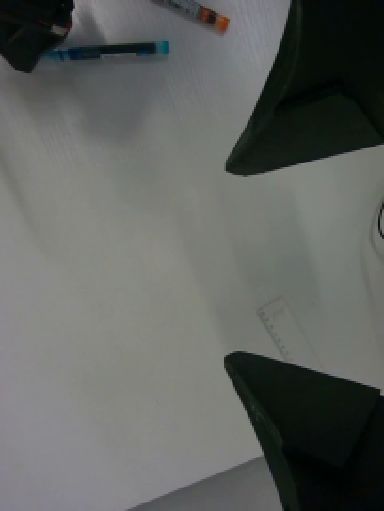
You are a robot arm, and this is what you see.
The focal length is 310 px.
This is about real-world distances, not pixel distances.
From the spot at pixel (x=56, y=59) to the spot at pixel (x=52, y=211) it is 13.0 centimetres.
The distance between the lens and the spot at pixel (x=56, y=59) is 26.3 centimetres.
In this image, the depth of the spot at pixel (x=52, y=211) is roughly 29.2 centimetres.
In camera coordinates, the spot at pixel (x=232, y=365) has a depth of 13.4 centimetres.
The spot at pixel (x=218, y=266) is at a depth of 32.2 centimetres.
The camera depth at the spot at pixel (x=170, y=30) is 26.7 centimetres.
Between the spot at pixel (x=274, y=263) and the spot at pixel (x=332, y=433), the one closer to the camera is the spot at pixel (x=332, y=433).
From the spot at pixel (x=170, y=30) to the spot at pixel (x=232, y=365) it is 27.8 centimetres.
